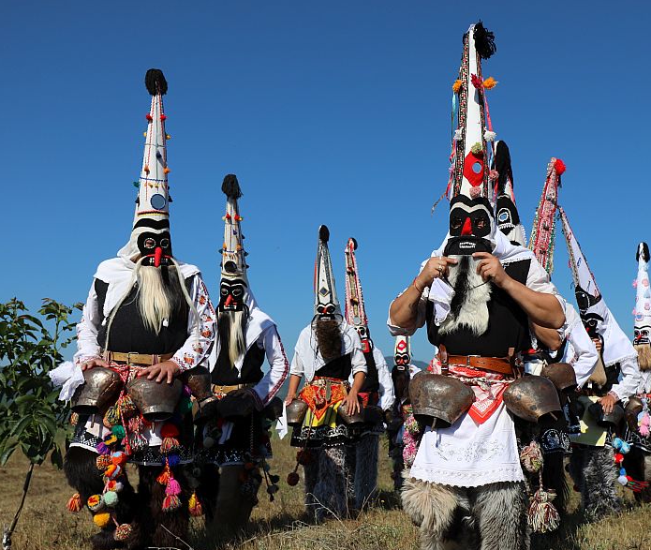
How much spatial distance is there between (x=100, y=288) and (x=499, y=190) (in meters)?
3.39

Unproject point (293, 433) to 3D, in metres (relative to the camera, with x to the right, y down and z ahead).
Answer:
(-0.31, 1.56, 7.46)

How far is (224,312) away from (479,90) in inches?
120

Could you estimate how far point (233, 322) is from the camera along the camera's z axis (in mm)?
6675

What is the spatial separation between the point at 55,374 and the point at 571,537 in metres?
4.16

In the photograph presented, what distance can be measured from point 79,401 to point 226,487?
6.47 ft

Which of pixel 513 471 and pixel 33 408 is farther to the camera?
pixel 33 408

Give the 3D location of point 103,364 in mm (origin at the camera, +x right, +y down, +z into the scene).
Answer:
(-1521, 618, 5224)

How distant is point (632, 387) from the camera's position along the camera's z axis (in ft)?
22.6

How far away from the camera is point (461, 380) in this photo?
14.1ft

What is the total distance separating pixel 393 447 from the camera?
9549 millimetres

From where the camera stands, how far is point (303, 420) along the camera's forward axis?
7.42 m

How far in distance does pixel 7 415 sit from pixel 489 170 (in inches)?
162

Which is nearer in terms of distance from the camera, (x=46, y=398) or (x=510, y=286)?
(x=510, y=286)

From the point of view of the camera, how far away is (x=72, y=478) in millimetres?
5126

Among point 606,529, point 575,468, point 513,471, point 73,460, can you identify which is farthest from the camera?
point 575,468

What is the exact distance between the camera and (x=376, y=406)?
7726mm

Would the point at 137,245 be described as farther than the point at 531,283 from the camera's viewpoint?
Yes

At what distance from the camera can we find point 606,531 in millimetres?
6072

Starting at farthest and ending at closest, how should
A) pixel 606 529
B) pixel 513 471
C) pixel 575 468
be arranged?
pixel 575 468
pixel 606 529
pixel 513 471

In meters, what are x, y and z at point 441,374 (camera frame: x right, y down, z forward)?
(0.67, 0.57, 4.37)

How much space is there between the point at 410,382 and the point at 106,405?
6.86 feet

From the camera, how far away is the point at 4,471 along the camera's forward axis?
14427 millimetres
